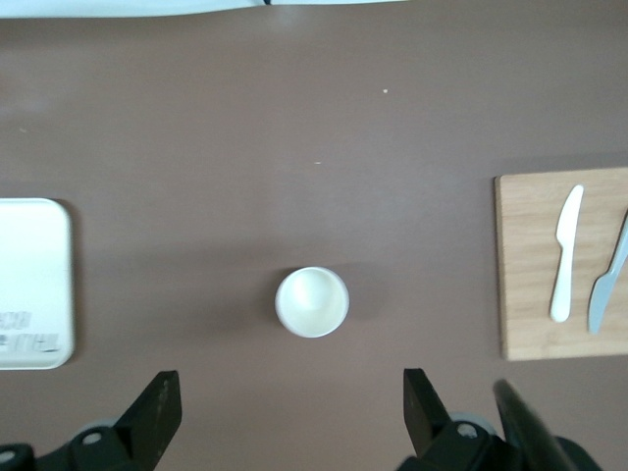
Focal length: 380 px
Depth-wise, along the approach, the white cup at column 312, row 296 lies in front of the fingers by 29 cm.
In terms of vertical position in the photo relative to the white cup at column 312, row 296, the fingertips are further down.
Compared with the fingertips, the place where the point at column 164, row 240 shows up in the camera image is higher.
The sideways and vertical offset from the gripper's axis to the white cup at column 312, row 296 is 1 cm to the right and 5 cm down.
